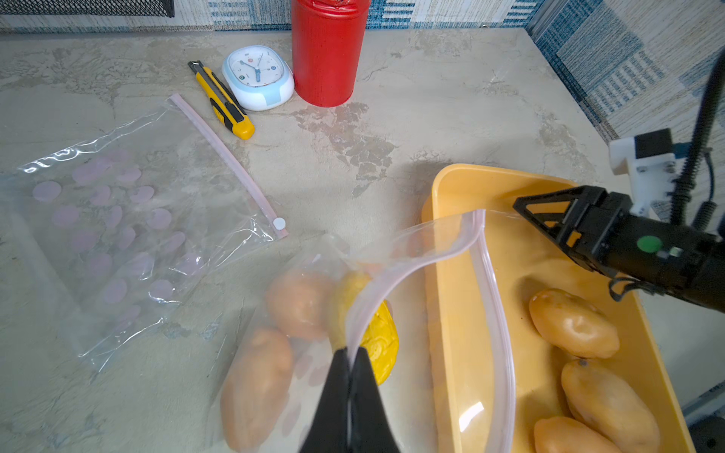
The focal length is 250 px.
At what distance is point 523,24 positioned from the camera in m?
0.635

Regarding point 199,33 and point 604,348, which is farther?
point 199,33

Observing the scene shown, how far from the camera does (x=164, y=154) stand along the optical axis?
0.349 m

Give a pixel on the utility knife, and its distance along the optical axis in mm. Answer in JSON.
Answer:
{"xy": [222, 99], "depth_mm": 380}

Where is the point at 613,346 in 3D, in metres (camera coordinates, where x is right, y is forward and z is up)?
(0.283, 0.271, -0.127)

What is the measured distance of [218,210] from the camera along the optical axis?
0.331 meters

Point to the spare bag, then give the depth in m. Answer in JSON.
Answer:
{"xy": [128, 235], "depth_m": 0.301}

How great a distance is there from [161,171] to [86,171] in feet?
0.281

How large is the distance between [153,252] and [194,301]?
0.076 metres

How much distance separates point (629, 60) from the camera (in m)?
0.509

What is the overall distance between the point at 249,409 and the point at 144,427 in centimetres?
11.6

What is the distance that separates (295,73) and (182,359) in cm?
39.8

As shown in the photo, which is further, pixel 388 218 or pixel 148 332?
pixel 388 218

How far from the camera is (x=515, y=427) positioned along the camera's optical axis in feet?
0.931

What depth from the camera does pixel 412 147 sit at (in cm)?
42.6

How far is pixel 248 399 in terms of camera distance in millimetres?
220

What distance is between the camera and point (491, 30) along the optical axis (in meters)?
0.610

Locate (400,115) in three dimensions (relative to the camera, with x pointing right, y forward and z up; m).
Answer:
(0.089, 0.448, 0.173)

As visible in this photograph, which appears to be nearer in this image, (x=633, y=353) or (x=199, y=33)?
(x=633, y=353)

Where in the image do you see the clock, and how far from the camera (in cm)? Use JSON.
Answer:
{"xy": [257, 76], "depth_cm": 38.6}
